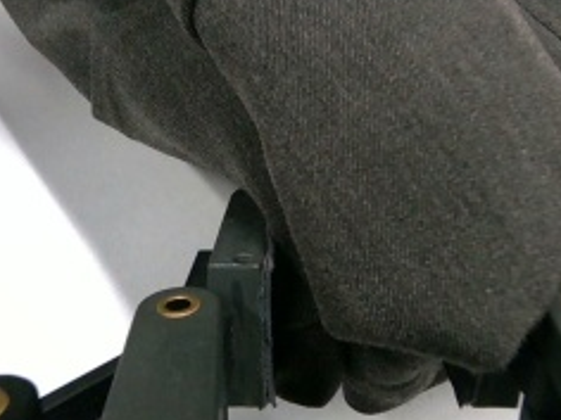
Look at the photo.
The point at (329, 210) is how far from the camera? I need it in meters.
0.070 meters

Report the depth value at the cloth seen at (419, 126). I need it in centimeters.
6.6 centimeters

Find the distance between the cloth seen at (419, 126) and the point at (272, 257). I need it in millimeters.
33 millimeters

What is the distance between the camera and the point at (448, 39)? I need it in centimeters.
6.6 centimeters

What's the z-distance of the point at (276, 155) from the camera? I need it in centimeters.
7.2 centimeters

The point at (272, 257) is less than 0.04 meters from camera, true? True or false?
false

